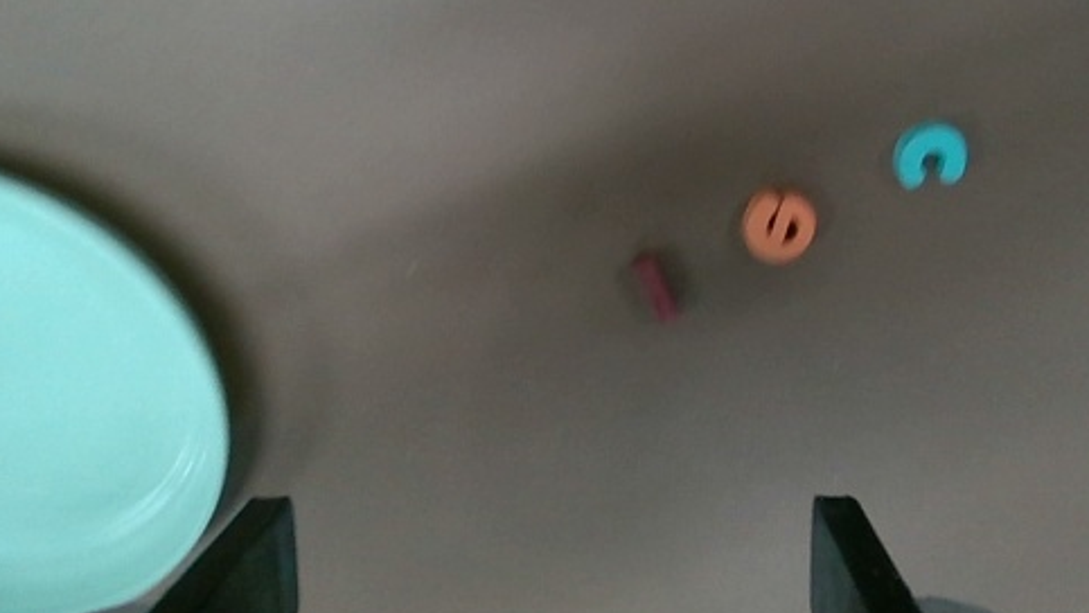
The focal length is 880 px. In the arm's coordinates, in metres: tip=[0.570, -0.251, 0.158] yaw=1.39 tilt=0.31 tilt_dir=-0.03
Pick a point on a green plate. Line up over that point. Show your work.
Green plate: at (55, 418)
Going straight down, the gripper lands at: (558, 185)
Gap right in the picture ≈ -0.195 m
Gap up in the picture ≈ -0.082 m
Picture right, in the arm's axes = (cos(yaw), sin(yaw)) = (cos(1.39), sin(1.39)) = (0.180, 0.984)
Picture up, in the arm's axes = (-sin(yaw), cos(yaw)) = (-0.984, 0.180)
Move = gap right * picture right + gap up * picture up = -0.195 * (0.180, 0.984) + (-0.082) * (-0.984, 0.180) = (0.046, -0.207) m
Goal = tip + move = (0.570, -0.251) + (0.046, -0.207) = (0.616, -0.458) m
Length of the move = sqrt(0.046^2 + (-0.207)^2) = 0.212 m
Lined up already (within 0.02 m)? 0.212 >= 0.02, so no
